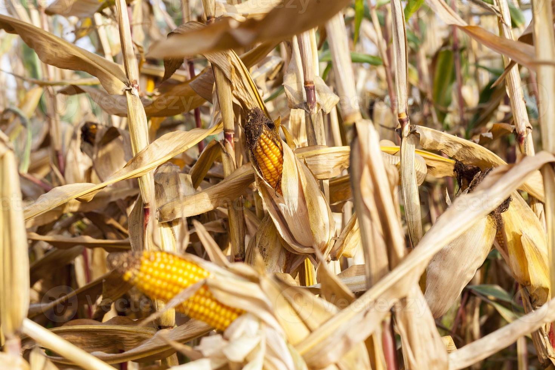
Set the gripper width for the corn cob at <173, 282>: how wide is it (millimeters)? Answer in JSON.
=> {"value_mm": 48}
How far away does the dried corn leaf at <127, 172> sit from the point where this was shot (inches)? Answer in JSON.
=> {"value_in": 35.5}
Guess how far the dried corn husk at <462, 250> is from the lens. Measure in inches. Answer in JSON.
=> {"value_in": 34.5}
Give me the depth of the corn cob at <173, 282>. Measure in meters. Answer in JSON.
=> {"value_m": 0.673}
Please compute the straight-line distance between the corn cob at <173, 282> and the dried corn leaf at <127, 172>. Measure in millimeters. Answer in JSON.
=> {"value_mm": 275}
